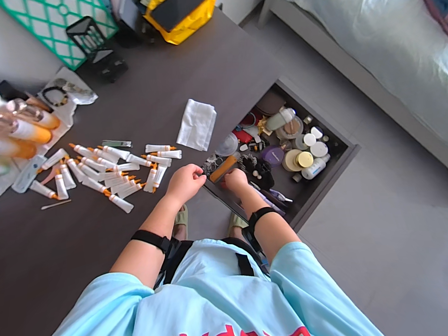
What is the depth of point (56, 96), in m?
0.560
